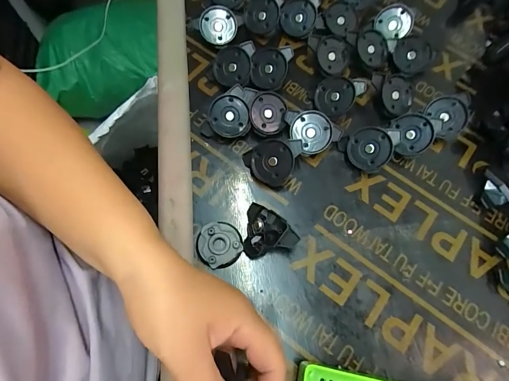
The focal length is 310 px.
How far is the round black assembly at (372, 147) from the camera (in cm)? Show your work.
Endpoints: (345, 150), (393, 150)
Physical size: about 4.9 cm
Size in pixels = 393 - 345 = 48 px
Depth = focal length * physical size / size in pixels = 310 * 4.9 / 48 = 31.6 cm
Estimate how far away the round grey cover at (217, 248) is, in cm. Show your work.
Endpoints: (195, 245), (243, 245)
Physical size: about 4.4 cm
Size in pixels = 243 - 195 = 48 px
Depth = focal length * physical size / size in pixels = 310 * 4.4 / 48 = 28.4 cm
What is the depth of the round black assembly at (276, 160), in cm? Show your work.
Endpoints: (243, 153), (300, 153)
Physical size: about 5.6 cm
Size in pixels = 300 - 243 = 57 px
Depth = focal length * physical size / size in pixels = 310 * 5.6 / 57 = 30.5 cm
